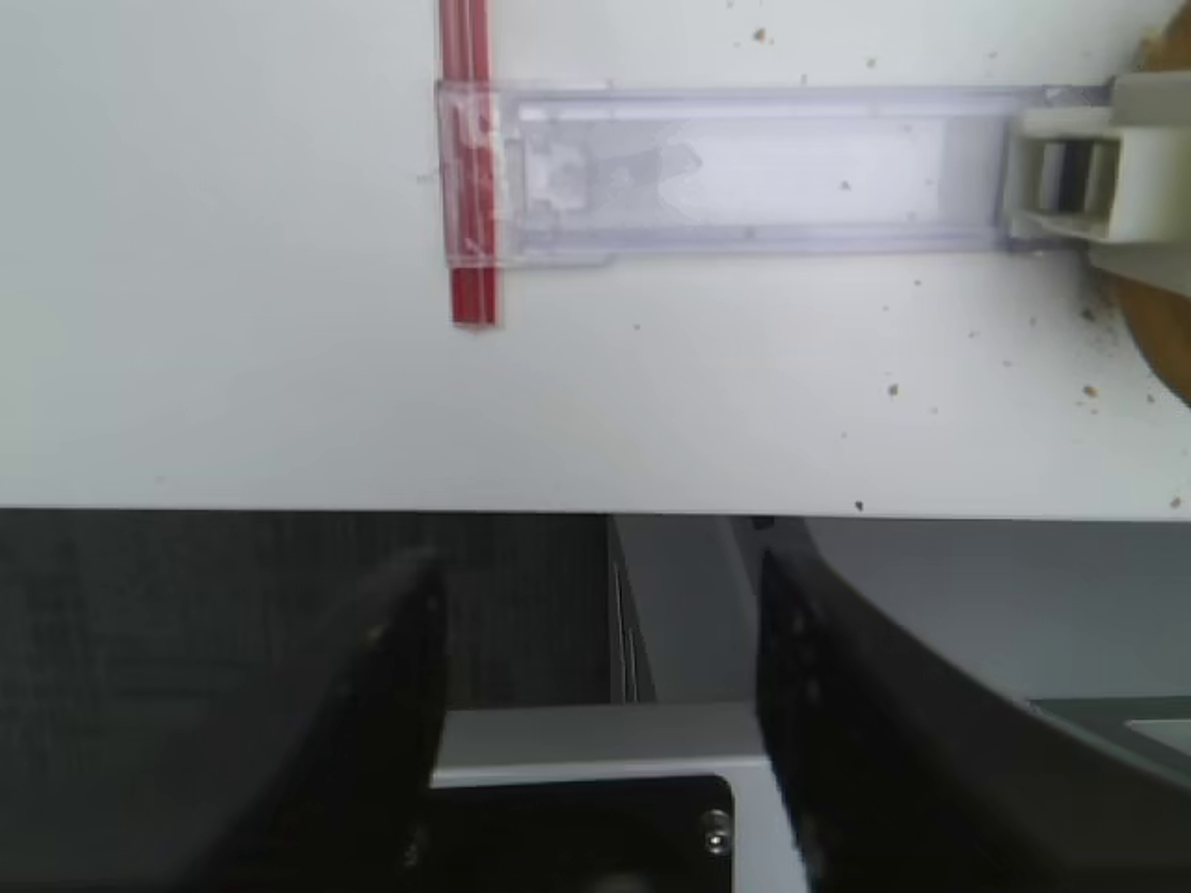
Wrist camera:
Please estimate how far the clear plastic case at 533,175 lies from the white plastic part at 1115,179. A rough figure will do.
113 millimetres
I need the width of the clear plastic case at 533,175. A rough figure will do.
34 millimetres
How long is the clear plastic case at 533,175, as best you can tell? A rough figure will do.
122 millimetres
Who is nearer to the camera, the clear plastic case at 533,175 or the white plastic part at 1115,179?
the white plastic part
